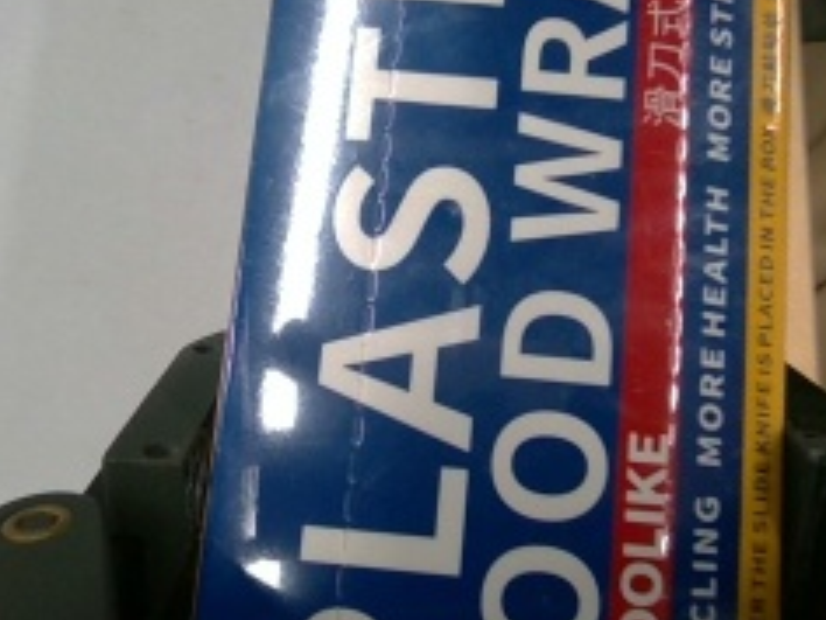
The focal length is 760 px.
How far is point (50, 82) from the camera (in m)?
0.185
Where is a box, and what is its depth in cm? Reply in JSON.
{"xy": [488, 586], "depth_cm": 7.2}
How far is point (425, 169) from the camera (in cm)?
8.0
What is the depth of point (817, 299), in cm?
22.9
